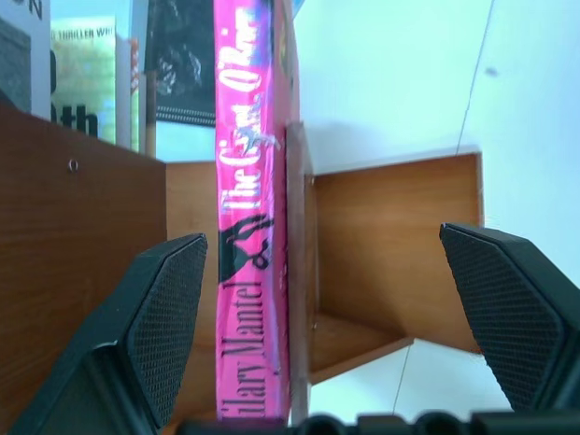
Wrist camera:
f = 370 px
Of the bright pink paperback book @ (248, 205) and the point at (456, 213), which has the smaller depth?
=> The bright pink paperback book @ (248, 205)
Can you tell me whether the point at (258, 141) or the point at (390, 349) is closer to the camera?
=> The point at (258, 141)
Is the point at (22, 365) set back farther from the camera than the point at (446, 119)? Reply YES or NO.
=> NO
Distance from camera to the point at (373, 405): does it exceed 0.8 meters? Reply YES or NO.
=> NO
